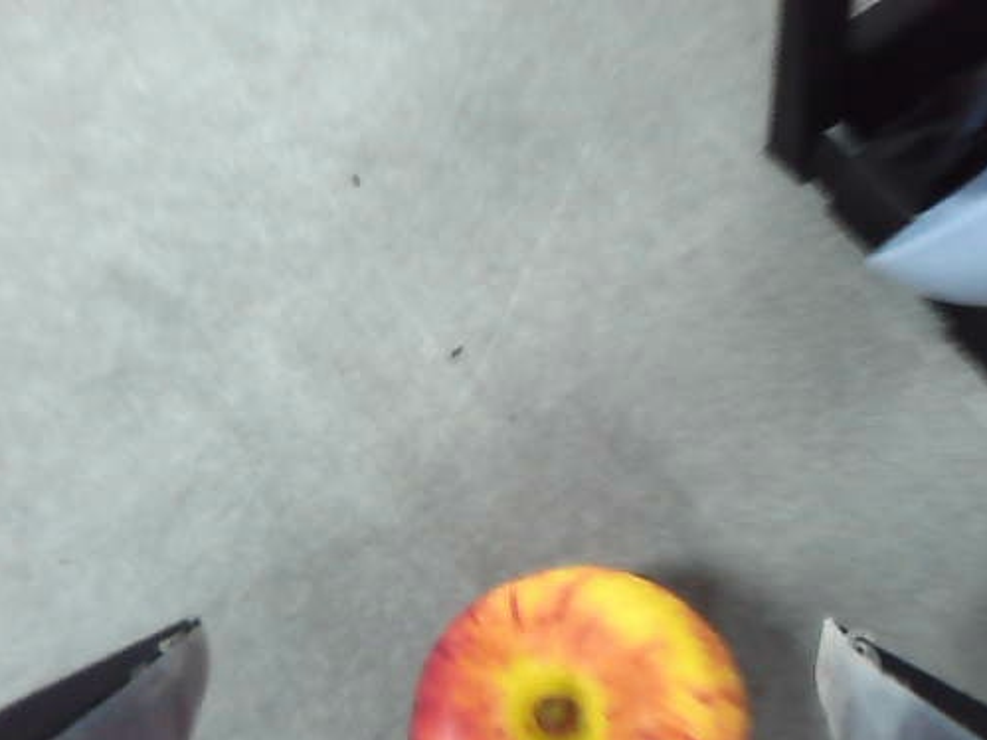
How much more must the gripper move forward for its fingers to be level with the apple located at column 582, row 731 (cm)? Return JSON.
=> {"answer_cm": 2.8}
